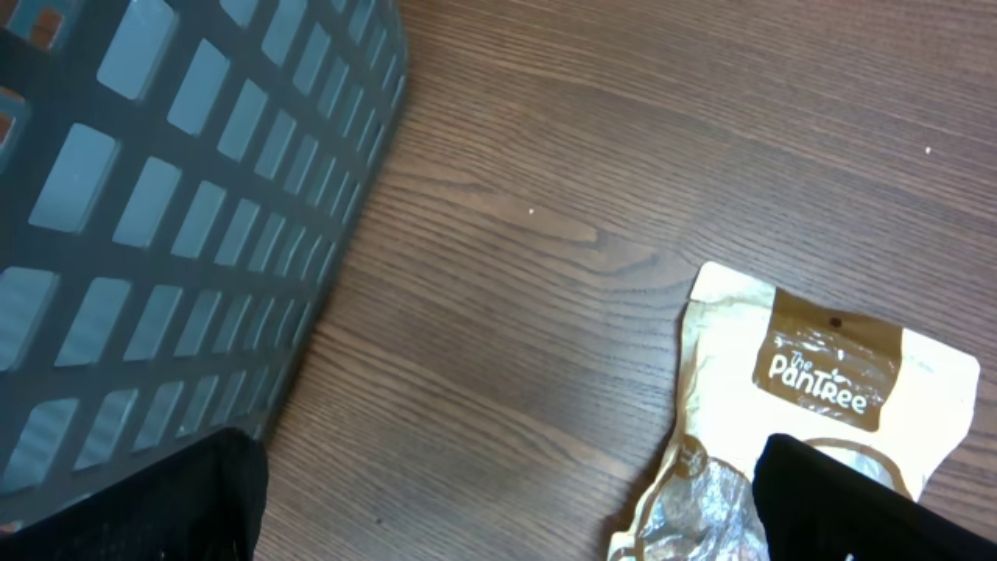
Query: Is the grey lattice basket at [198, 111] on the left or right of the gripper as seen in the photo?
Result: left
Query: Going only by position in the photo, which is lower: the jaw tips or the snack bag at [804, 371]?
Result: the jaw tips
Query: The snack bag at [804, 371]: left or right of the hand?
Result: right
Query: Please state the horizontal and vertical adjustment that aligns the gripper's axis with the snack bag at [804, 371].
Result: right by 0.167 m, down by 0.093 m
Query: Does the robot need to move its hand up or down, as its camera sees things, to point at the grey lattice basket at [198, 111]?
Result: up
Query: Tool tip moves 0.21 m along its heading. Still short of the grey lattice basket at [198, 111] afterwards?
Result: no
